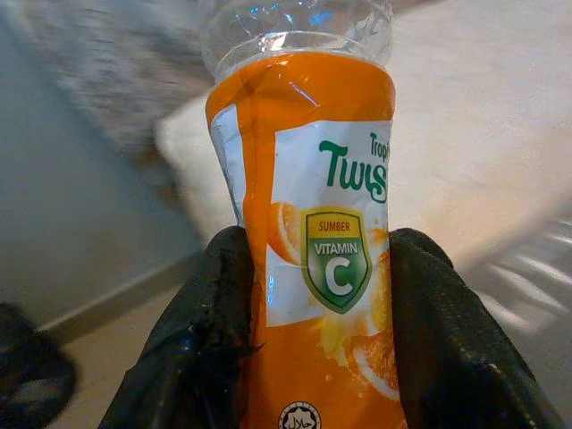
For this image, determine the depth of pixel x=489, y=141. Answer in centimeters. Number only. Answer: 36.3
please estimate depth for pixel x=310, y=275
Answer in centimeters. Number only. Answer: 7.6
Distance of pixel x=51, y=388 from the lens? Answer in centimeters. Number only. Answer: 88.7
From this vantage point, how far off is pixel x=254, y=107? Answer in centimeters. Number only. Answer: 7.9
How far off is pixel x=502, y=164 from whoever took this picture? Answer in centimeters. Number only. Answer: 33.6
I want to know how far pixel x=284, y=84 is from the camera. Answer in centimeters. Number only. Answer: 7.7
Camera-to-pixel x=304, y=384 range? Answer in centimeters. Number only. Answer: 7.3
